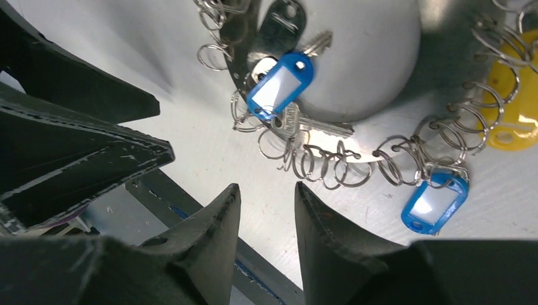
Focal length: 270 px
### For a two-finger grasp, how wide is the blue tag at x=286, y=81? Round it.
2 centimeters

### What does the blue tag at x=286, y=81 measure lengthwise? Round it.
5 centimeters or so.

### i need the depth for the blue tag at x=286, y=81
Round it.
Looks like 15 centimeters.

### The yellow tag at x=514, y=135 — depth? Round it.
Maybe 11 centimeters.

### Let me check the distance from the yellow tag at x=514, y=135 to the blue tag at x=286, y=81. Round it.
About 11 centimeters.

